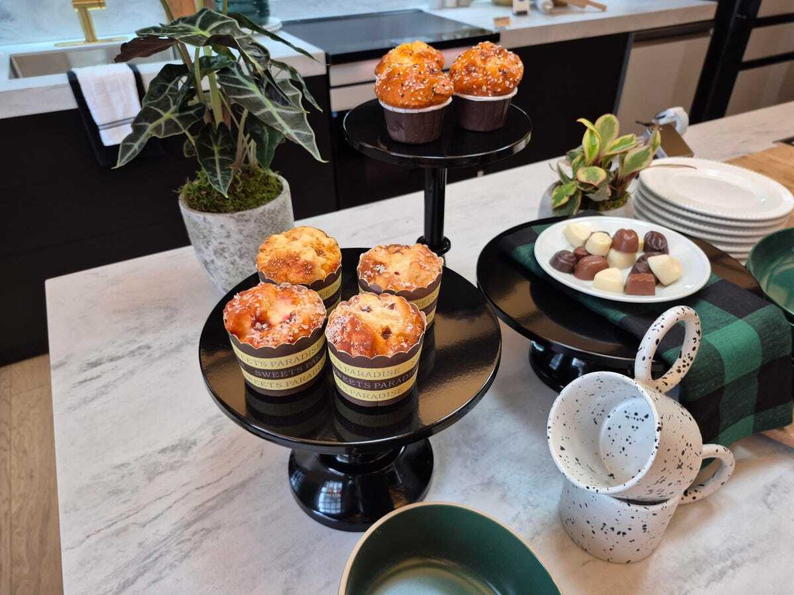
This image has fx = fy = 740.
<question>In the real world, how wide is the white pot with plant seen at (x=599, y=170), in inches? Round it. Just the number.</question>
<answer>6</answer>
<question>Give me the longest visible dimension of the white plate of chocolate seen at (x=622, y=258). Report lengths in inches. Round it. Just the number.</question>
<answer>7</answer>
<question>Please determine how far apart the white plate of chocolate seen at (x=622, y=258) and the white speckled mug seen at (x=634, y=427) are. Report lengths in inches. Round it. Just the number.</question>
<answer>8</answer>
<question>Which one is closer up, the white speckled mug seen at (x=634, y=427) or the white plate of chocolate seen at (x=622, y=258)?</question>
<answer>white speckled mug</answer>
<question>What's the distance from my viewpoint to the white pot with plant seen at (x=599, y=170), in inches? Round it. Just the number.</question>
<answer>31</answer>
